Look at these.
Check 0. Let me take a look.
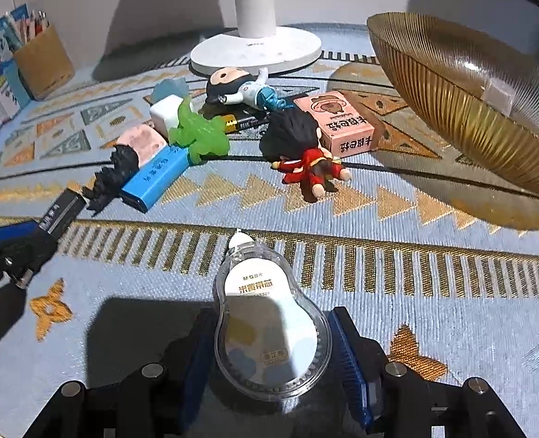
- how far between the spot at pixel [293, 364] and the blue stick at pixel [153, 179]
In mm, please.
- 136 millimetres
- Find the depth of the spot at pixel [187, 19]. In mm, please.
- 360 millimetres
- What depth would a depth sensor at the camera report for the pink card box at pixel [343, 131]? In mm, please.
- 174 millimetres
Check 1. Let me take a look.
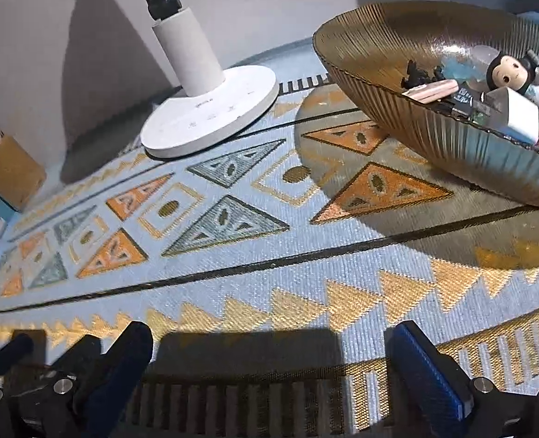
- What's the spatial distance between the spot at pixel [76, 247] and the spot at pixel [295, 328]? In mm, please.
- 222 millimetres
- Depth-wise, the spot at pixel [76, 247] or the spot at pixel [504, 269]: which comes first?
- the spot at pixel [504, 269]
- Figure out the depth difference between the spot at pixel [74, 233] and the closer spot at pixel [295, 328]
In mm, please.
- 119 millimetres
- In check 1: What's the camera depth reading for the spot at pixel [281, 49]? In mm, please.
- 324 millimetres
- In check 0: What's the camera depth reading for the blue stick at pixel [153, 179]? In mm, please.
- 170 millimetres
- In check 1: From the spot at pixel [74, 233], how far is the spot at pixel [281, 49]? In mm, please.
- 325 millimetres
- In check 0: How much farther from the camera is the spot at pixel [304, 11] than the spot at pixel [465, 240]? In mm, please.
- 192 millimetres
